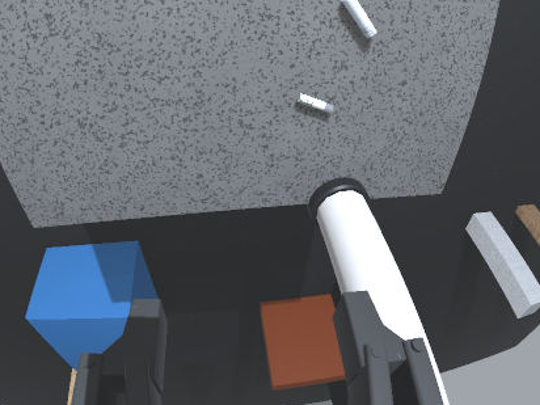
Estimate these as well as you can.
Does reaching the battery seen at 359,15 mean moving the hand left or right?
right
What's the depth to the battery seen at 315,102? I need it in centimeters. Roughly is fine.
37
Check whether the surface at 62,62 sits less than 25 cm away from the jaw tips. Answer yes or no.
No
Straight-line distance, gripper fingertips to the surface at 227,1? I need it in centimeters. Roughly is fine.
30
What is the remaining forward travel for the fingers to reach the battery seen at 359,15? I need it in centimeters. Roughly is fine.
29
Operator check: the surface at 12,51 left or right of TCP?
left
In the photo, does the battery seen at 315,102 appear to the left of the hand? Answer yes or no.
No
